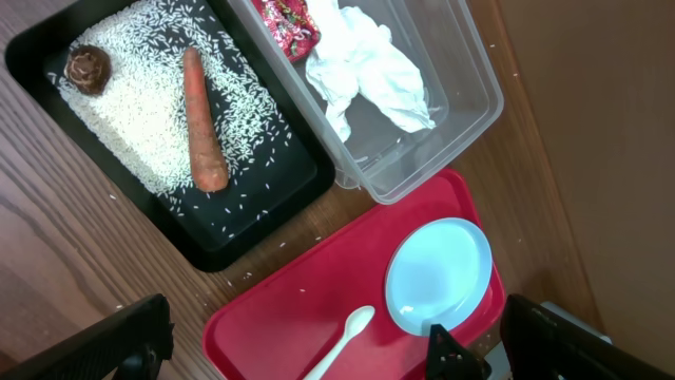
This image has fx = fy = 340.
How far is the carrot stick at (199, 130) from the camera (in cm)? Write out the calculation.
Physical size ≈ 12.8 cm
Endpoints: (183, 64), (214, 190)
Size in pixels = √((214 - 183)² + (190 - 64)²) = 130 px
Distance = focal length · physical size / size in pixels = 340 · 12.8 / 130 = 33.5 cm
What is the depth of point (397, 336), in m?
0.516
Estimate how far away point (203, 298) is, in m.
0.406
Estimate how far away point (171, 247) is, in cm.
38.2
